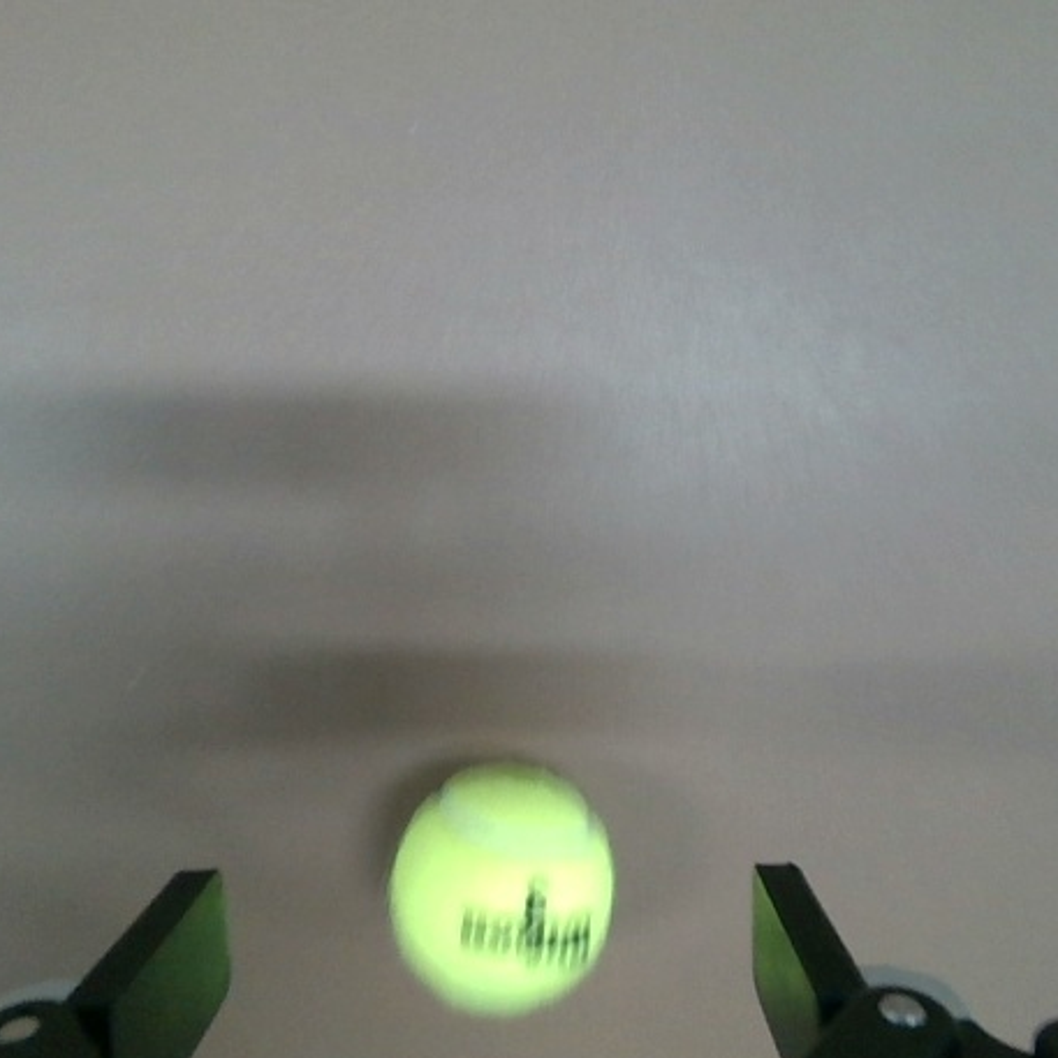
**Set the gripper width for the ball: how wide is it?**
0.068m

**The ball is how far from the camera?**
0.252m

